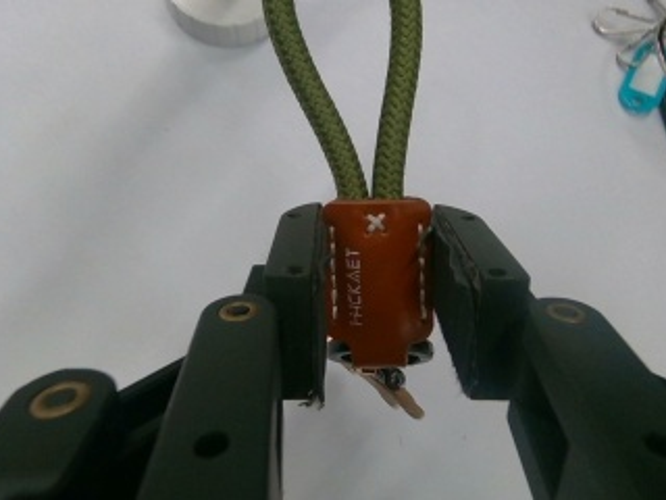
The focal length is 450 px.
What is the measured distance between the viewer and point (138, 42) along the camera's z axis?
219 millimetres

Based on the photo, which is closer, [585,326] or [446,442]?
[585,326]

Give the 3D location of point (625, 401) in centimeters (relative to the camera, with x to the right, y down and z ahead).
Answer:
(3.7, 1.9, 5.5)

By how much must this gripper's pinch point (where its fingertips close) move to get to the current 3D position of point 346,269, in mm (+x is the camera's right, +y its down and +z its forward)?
(-6, 9, -10)

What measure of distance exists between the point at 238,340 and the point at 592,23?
284 millimetres

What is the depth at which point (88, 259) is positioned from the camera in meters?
0.20

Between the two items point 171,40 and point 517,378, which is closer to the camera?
point 517,378

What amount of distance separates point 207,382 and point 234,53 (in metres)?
0.20

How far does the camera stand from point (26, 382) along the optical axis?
189 mm

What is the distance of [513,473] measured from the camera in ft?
0.68

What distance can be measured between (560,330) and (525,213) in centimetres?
17.4

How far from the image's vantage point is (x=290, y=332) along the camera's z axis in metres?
0.08

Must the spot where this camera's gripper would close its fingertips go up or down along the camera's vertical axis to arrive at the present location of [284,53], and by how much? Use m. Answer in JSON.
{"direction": "up", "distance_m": 0.040}

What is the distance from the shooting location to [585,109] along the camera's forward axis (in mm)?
242

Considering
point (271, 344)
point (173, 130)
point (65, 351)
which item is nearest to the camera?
point (271, 344)

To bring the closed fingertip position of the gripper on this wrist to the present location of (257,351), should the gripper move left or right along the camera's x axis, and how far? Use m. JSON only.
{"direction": "left", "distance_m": 0.020}

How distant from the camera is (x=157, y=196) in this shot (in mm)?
208

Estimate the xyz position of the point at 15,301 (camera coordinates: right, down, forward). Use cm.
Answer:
(-13.3, 2.1, 19.3)

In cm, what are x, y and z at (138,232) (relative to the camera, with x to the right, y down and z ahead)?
(-8.6, -0.8, 20.4)

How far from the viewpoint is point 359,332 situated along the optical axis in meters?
0.10

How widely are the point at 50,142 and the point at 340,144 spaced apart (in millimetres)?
167

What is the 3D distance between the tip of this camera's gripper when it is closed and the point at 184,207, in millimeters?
127

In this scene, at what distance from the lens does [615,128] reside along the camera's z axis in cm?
24.2

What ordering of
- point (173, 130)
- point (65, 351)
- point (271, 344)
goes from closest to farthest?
1. point (271, 344)
2. point (65, 351)
3. point (173, 130)

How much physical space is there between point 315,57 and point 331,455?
0.623 feet

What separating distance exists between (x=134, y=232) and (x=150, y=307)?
0.113 ft
